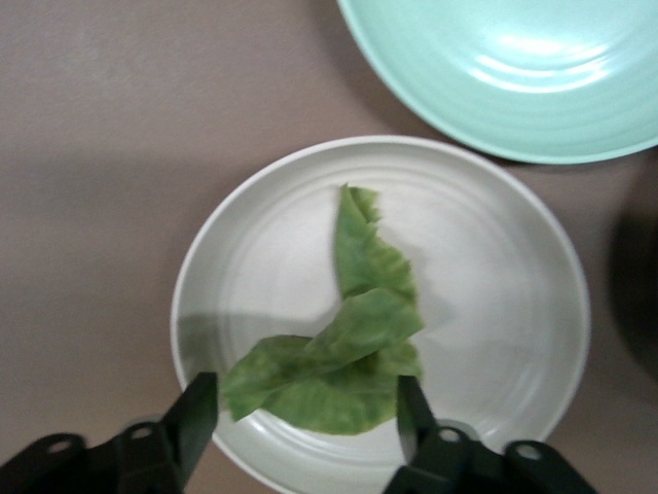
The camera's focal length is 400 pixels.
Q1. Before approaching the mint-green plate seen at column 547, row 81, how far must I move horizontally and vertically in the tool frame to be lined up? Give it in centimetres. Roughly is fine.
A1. You'd move 11 centimetres right and 14 centimetres up.

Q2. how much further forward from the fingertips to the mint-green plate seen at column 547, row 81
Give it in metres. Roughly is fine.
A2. Something like 0.02 metres.

